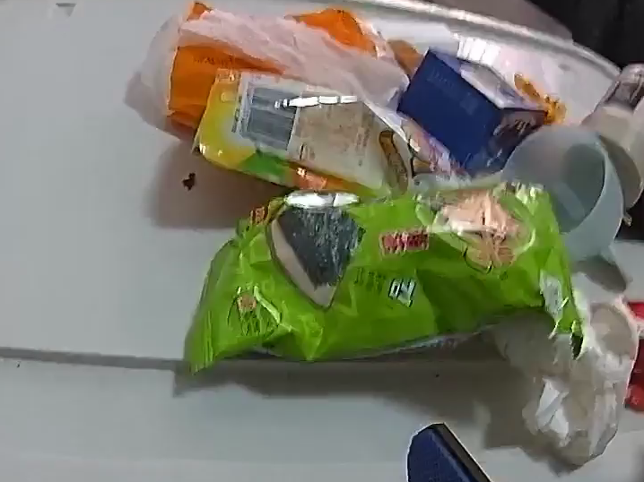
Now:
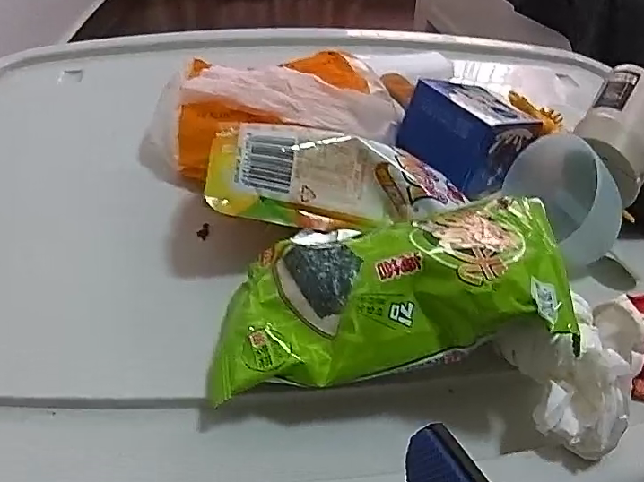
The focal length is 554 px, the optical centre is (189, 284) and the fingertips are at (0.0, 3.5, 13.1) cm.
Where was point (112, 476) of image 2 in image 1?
[80, 439]
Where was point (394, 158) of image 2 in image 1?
[399, 126]
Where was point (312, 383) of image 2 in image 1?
[300, 355]
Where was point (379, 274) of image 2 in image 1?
[383, 247]
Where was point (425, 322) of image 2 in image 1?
[425, 304]
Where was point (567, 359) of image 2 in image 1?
[564, 359]
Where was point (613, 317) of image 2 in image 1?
[606, 318]
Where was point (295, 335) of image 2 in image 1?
[286, 303]
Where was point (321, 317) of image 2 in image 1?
[316, 286]
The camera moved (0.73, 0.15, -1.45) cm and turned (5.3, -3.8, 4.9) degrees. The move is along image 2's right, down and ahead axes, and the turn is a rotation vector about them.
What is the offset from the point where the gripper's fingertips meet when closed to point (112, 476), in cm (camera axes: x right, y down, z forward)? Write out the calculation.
Match in image 1: (80, 439)
Lens distortion: too large to triangulate
Estimated depth: about 17.6 cm
Right of the camera: about -2.6 cm
Down from the camera: about 6.4 cm
Offset = (right, down, depth) - fingertips = (-2.6, 6.4, 17.6) - (0.0, 3.5, 13.1) = (-2.6, 2.9, 4.5) cm
Between the fingers? no
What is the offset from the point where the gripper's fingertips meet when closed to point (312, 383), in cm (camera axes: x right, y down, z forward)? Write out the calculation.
Match in image 1: (300, 355)
Lens distortion: small
With the camera's turn undone = (300, 355) rotated by (-5.3, 3.8, -4.9) degrees = (349, 398)
Parallax in x = 349 - 312 = 37 px
Pixels from centre = 349 - 189 = 160 px
Depth = (focal length * move right - pixels from centre * move ahead) / parallax = (554 * 0.73 - 160 * (-1.45)) / 37 = (404.42 - (-232)) / 37 = 636.42 / 37 = 17.2 cm
Right of the camera: about 3.9 cm
Down from the camera: about 3.2 cm
Offset = (right, down, depth) - fingertips = (3.9, 3.2, 17.2) - (0.0, 3.5, 13.1) = (3.9, -0.3, 4.1) cm
Between the fingers? no
